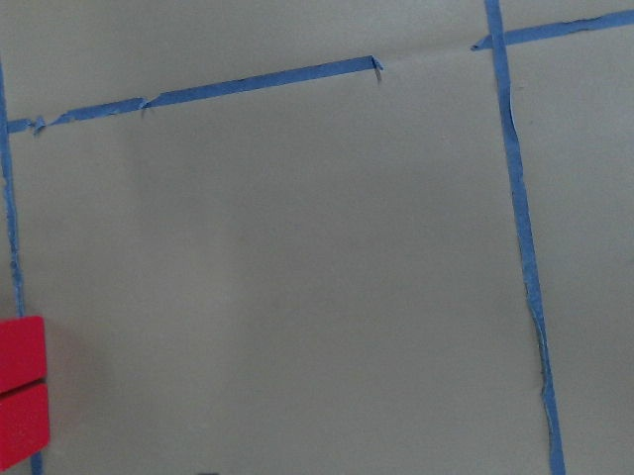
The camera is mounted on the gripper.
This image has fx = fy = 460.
Tell me the distance from the viewpoint to the spot at pixel column 233, row 408. Measure in mm. Roughly is fine.

350

Find the distance between the spot at pixel column 331, row 169 and the camera. Measure in mm. Roughly is fine.

346

The spot at pixel column 605, row 286: more than 180 mm from the lens or not? Write 1 for yes and 0 for no.

1

Need depth of the spot at pixel column 446, row 52 from the camera. Measure in mm. Roughly is fine.

338

I'd like to know the distance between the spot at pixel column 446, row 52 and the spot at pixel column 331, row 169. Measure in mm. Roughly is fine.

120

How far does the spot at pixel column 458, row 346 lie from the point of view of this shot? Measure in mm. Roughly is fine.

331

I want to know how far the spot at pixel column 212, row 60 is from the camera. Measure in mm. Roughly is fine.

360

how far away is the spot at pixel column 283, row 407 from the camera in this shot
Measure in mm. Roughly is fine.

345

